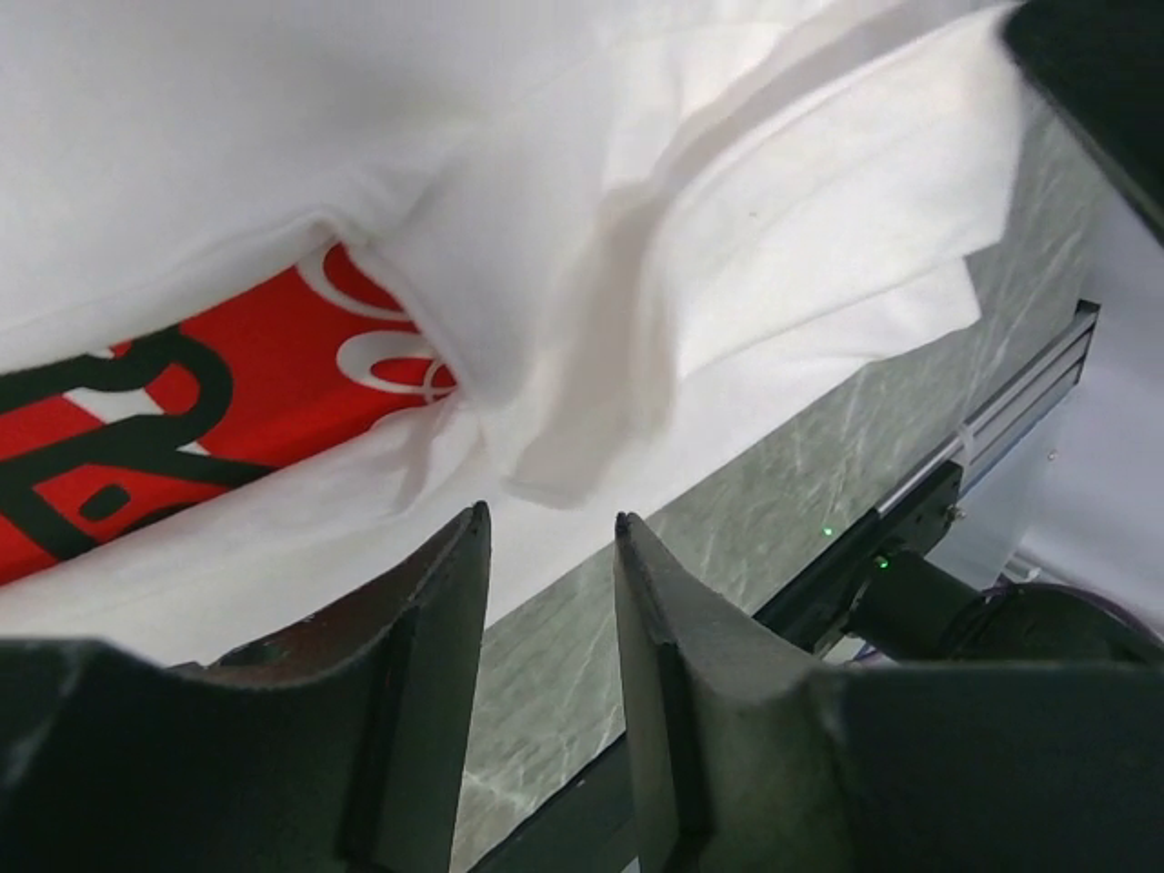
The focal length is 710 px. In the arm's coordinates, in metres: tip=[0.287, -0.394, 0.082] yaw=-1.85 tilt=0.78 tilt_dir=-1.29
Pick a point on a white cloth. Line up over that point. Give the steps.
White cloth: at (657, 217)
Going straight down, the gripper lands at: (411, 419)
Gap right in the picture: about 0.079 m
Gap up in the picture: about 0.046 m
Picture right, in the arm's axes = (cos(yaw), sin(yaw)) = (cos(-1.85), sin(-1.85)) = (-0.276, -0.961)
Picture up, in the arm's axes = (-sin(yaw), cos(yaw)) = (0.961, -0.276)
Move = gap right * picture right + gap up * picture up = 0.079 * (-0.276, -0.961) + 0.046 * (0.961, -0.276) = (0.022, -0.089) m
Target = tip + move = (0.287, -0.394) + (0.022, -0.089) = (0.309, -0.483) m
Length of the move = sqrt(0.022^2 + (-0.089)^2) = 0.092 m
Lined up before moving (within 0.02 m)? 0.092 >= 0.02, so no
